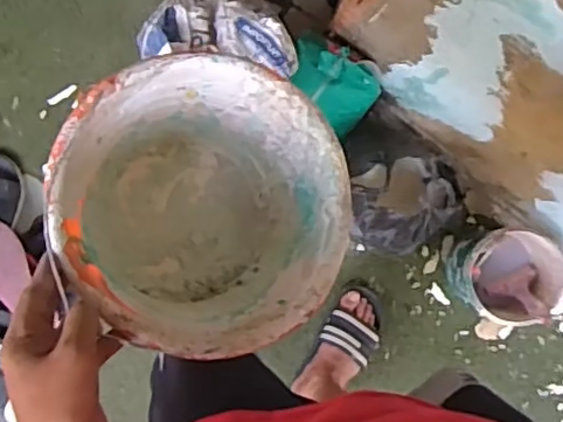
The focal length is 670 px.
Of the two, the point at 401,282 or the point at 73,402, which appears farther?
the point at 401,282

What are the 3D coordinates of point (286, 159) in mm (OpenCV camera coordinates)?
(3, -48, 629)

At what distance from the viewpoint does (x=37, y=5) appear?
4.397 ft

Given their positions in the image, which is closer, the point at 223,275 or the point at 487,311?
the point at 223,275

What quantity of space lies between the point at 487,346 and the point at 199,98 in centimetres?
99.6

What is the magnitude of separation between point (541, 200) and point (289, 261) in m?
0.751

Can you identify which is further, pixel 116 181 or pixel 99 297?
pixel 116 181

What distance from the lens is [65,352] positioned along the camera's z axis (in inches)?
16.72

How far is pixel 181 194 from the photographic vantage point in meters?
0.697

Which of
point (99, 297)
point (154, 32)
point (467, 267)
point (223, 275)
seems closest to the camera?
point (99, 297)

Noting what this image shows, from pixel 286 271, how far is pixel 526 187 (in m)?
0.742

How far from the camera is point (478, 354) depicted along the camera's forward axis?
1.404m

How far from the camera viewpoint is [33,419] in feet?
1.365

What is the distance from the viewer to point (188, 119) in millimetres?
644

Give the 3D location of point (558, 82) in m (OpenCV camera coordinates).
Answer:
(0.315, -0.149, 0.830)

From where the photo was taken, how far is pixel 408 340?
1.410m

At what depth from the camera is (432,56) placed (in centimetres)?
101.0

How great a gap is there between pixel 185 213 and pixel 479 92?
1.705ft

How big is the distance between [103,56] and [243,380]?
34.01 inches

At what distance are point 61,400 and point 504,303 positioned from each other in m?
1.016

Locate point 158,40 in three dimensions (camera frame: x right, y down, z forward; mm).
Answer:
(-188, -259, 1004)

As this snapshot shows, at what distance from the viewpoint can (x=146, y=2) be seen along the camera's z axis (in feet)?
4.429

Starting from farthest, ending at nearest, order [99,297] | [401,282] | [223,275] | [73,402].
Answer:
[401,282]
[223,275]
[99,297]
[73,402]
